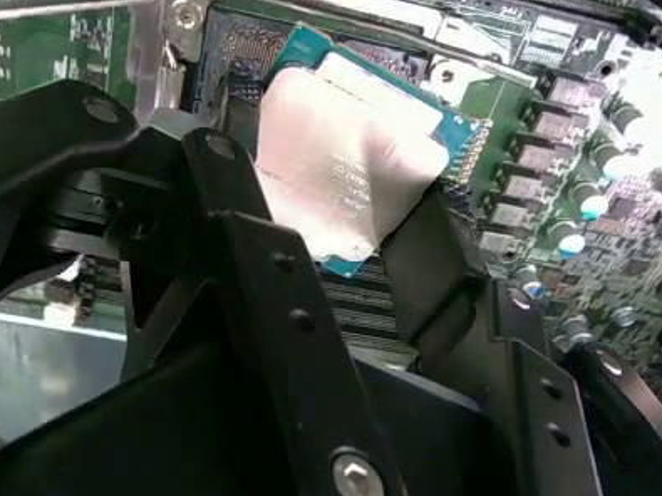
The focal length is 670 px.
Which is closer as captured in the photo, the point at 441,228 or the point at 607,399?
the point at 607,399

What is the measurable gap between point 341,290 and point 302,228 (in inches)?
2.78

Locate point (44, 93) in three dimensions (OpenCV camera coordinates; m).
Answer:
(-0.043, -0.023, 0.096)

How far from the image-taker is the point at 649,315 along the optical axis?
0.242 m

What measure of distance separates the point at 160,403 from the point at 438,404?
1.51 inches

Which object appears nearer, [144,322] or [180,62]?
[144,322]

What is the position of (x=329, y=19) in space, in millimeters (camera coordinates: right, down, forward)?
(0, -59, 169)

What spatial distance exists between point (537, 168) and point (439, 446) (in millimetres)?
129

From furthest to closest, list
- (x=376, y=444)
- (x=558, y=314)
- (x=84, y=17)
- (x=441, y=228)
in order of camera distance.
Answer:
1. (x=558, y=314)
2. (x=84, y=17)
3. (x=441, y=228)
4. (x=376, y=444)

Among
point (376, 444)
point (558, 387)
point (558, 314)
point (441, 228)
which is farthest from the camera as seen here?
point (558, 314)

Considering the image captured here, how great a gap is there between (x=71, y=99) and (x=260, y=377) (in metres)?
0.056

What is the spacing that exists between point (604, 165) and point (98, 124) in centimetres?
14.8

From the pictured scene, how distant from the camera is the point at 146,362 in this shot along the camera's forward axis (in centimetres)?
9.5

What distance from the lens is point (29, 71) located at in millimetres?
175

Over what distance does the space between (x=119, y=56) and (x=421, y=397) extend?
0.130 metres

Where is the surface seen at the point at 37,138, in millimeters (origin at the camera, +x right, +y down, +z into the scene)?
(-40, -15, 87)

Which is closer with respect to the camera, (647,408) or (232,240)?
(232,240)

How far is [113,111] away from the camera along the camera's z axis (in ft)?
0.333

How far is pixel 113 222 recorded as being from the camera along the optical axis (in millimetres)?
102

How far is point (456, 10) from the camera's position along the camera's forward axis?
170 mm

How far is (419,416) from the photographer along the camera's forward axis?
3.38 inches

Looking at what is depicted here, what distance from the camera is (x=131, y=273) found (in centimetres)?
10.8

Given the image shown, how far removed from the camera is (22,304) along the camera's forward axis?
224mm
